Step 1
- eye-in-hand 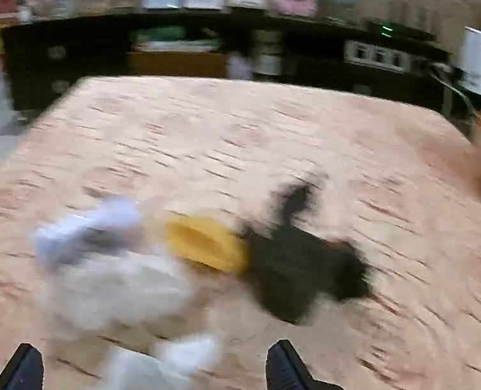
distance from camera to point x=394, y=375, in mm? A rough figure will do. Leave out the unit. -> 206
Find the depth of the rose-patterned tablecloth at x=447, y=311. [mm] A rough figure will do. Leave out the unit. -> 256
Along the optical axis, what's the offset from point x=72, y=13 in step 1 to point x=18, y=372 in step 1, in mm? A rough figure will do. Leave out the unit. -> -1233
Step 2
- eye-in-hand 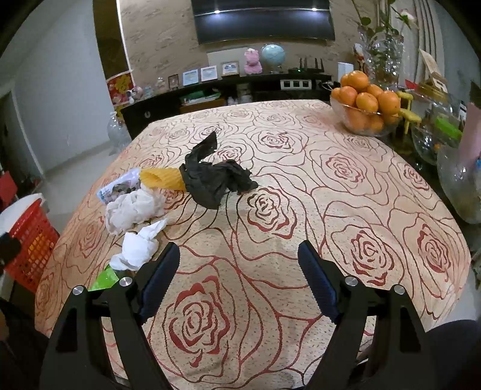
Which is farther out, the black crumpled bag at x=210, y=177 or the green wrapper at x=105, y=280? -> black crumpled bag
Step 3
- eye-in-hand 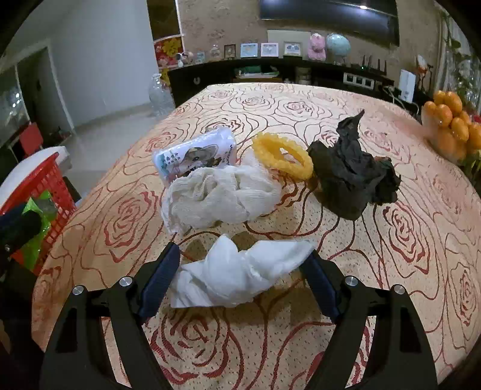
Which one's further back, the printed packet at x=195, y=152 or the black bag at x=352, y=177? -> printed packet
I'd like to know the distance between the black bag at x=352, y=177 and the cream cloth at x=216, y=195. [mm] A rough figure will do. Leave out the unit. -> 89
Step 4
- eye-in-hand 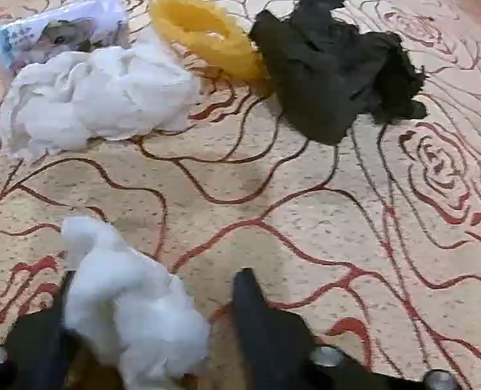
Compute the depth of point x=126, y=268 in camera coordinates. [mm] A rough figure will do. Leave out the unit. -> 94
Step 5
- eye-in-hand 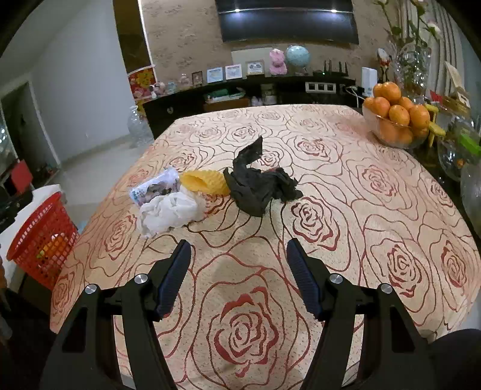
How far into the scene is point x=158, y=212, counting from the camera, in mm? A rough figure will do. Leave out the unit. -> 200
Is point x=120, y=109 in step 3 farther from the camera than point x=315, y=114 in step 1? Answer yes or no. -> Yes
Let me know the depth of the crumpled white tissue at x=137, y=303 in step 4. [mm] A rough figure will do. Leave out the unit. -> 94
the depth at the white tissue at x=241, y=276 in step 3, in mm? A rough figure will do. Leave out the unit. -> 89
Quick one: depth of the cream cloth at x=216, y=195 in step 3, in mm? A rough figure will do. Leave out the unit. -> 114
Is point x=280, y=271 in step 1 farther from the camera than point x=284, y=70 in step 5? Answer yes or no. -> No
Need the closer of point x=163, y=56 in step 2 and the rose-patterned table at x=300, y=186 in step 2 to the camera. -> rose-patterned table at x=300, y=186 in step 2
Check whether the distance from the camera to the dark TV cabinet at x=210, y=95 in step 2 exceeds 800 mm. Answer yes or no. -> Yes
